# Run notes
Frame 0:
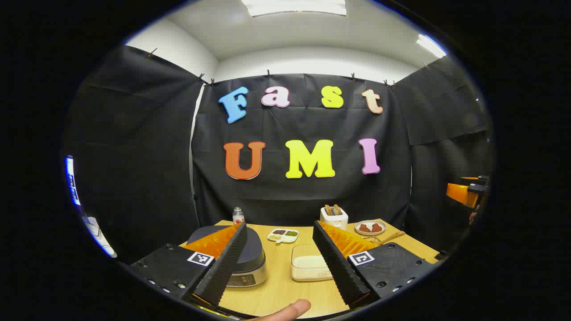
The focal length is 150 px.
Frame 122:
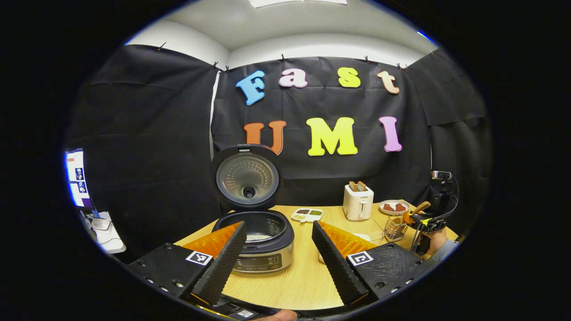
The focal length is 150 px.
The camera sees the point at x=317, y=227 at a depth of 12.8 cm.
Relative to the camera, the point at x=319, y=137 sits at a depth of 90.1 cm.
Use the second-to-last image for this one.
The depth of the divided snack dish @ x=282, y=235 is 66.2 cm.
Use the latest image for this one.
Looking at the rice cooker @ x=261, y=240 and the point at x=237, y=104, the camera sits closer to the rice cooker @ x=261, y=240.
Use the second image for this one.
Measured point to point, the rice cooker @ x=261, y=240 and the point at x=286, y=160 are 70.6 cm apart.
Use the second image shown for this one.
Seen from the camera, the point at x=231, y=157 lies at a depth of 38.0 cm.
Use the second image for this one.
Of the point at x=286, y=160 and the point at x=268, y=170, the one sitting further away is the point at x=286, y=160.
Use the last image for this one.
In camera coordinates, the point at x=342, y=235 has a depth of 10.5 cm.
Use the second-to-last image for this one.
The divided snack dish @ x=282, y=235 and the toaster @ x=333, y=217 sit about 29.0 cm from each other.
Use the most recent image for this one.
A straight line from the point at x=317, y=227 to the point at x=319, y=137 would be 83.6 cm long.
